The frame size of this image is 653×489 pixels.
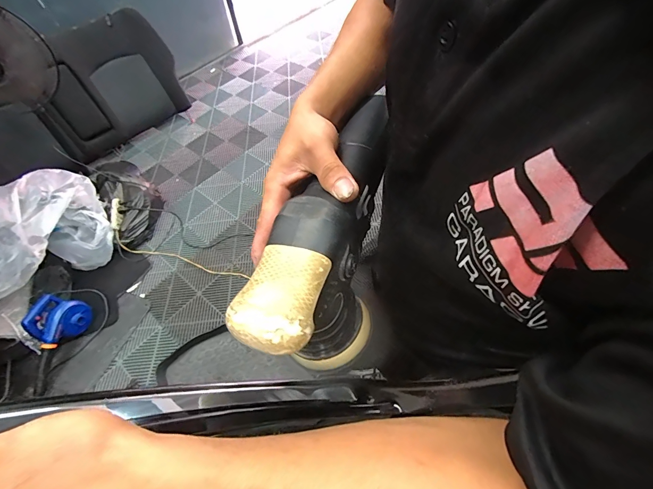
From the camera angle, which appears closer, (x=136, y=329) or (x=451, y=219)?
(x=451, y=219)

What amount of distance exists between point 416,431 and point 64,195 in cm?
165.1

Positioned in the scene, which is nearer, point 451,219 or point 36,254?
point 451,219

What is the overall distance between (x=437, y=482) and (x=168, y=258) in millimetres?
1625

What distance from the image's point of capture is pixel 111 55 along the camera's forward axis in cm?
190.9

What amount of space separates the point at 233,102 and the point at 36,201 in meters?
1.347

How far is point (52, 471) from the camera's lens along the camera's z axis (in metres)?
0.162

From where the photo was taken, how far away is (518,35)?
0.129 meters

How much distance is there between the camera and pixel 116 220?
1.562 m

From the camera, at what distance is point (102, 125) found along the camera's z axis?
1905 millimetres

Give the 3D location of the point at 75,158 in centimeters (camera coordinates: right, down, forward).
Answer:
(-131.8, -45.5, 175.8)

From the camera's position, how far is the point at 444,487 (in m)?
0.174

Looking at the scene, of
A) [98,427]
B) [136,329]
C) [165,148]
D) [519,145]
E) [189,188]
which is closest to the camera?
[519,145]

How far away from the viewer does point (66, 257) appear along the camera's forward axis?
1452mm

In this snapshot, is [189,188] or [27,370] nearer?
[27,370]

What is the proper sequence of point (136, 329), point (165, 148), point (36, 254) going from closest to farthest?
point (36, 254), point (136, 329), point (165, 148)

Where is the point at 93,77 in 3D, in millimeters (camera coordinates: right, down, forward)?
(-1279, -916, 1830)

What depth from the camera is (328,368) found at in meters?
0.298

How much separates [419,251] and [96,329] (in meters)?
1.642

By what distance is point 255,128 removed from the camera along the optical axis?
2.103m

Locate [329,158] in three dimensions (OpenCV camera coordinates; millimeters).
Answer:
(3, -71, 276)

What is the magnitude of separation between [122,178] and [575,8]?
186.4 centimetres

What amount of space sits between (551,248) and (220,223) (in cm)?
168.5
